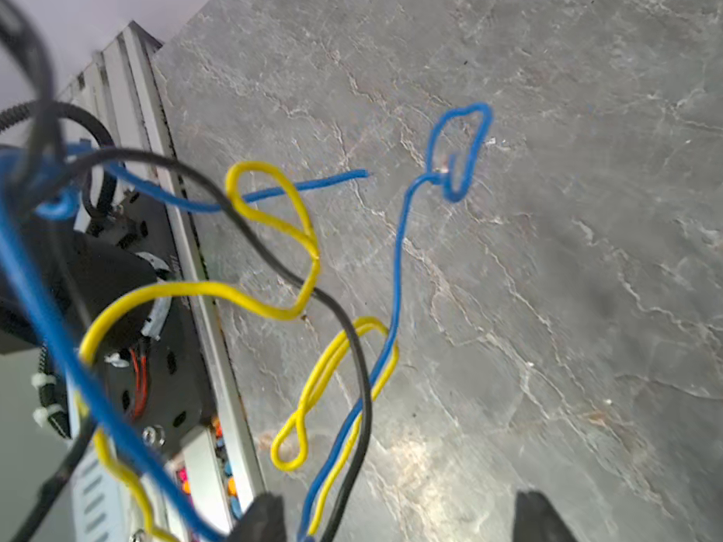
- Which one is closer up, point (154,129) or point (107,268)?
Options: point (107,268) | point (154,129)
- point (107,268)
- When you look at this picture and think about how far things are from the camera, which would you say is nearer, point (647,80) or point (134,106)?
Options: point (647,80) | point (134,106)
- point (647,80)
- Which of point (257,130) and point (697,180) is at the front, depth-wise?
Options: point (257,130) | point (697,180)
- point (697,180)
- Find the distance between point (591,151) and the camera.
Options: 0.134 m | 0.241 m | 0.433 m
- 0.241 m
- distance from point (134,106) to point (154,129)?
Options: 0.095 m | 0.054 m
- 0.054 m
